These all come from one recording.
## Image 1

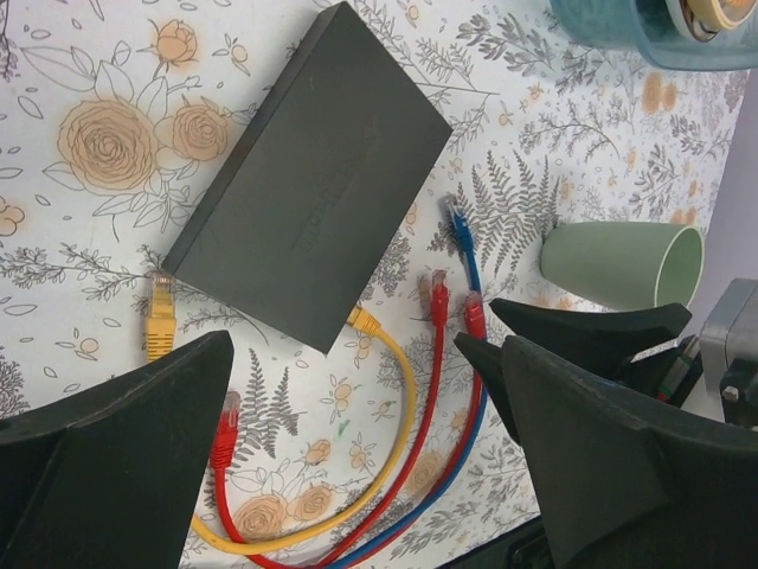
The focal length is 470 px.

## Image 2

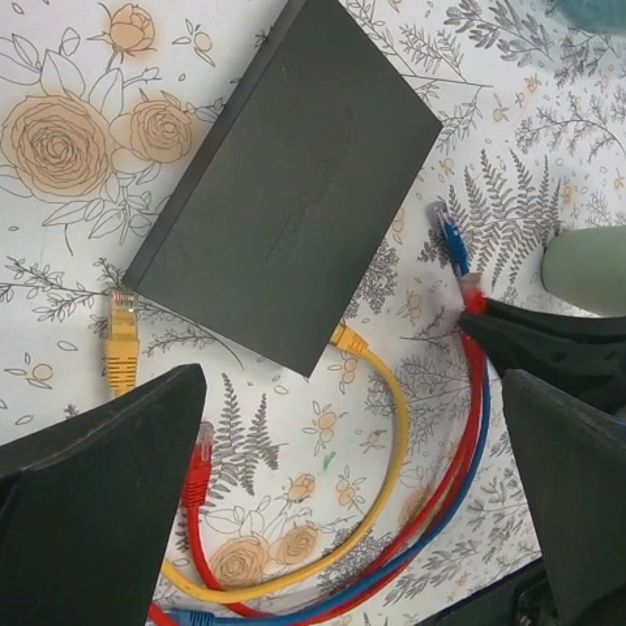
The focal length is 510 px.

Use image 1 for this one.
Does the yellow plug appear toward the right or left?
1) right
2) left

2)

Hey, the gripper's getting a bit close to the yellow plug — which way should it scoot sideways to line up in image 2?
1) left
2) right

1)

